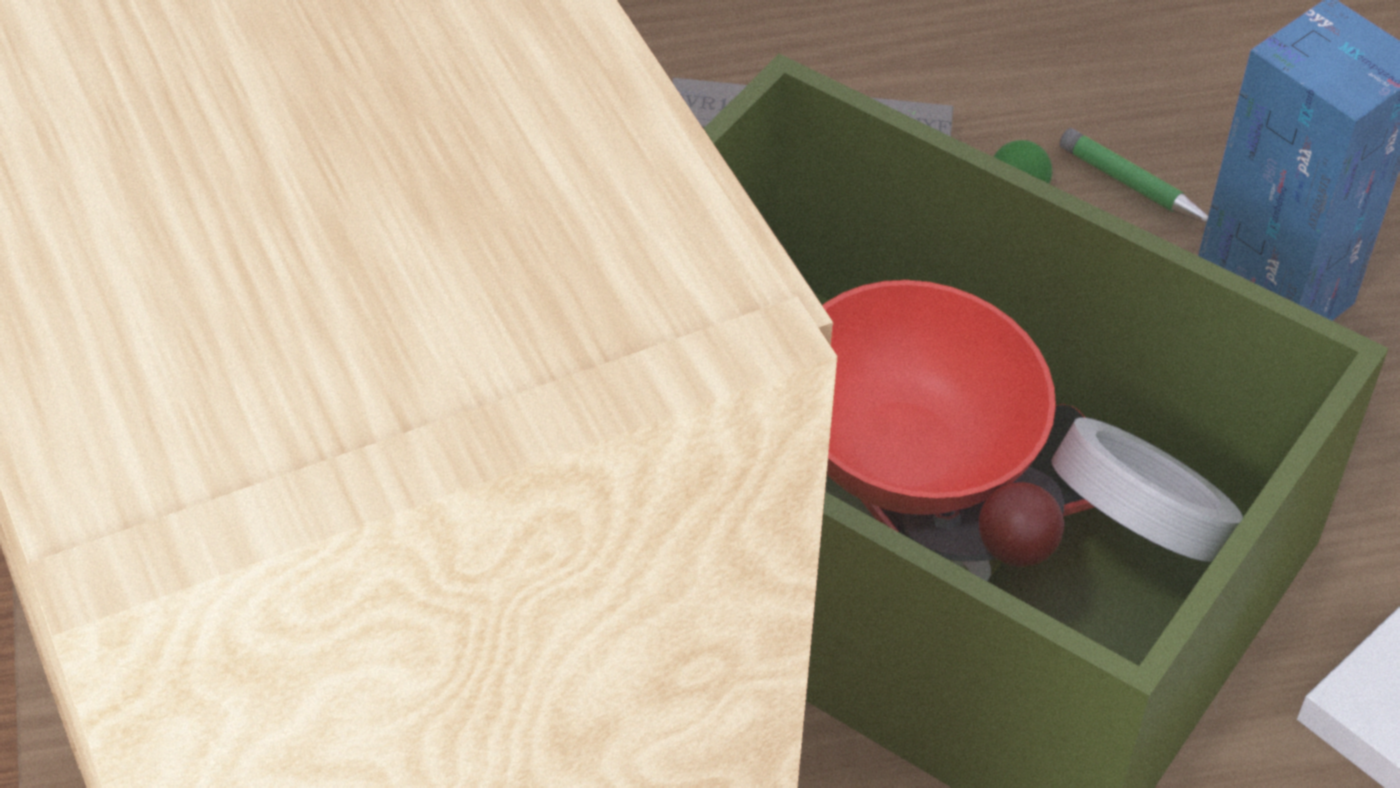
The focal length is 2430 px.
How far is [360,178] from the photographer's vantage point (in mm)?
501

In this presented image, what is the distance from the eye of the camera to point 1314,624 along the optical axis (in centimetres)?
135.3

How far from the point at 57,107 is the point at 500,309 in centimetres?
11.1

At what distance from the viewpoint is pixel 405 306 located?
0.479m

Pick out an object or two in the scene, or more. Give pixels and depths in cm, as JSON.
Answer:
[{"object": "bowl", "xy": [932, 397], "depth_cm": 132.8}, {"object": "ball", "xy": [1021, 524], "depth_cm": 121.2}]

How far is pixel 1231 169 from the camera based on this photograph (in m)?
1.421

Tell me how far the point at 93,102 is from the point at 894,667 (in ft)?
2.578

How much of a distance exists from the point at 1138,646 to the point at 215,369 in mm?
944

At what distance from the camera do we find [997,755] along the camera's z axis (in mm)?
1235

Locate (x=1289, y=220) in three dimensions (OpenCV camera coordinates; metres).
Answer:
(0.340, -0.100, 1.405)

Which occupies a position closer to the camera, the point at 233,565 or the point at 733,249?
the point at 233,565

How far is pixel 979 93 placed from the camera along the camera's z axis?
1621mm

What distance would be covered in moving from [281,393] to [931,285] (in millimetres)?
872

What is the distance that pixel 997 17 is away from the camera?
1.670 meters

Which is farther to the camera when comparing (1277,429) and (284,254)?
(1277,429)

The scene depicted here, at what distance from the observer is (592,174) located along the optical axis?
0.503 m

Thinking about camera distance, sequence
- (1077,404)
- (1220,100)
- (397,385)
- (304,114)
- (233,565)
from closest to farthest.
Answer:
(233,565), (397,385), (304,114), (1077,404), (1220,100)

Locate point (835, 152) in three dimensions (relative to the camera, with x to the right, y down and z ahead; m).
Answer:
(0.078, -0.139, 1.402)
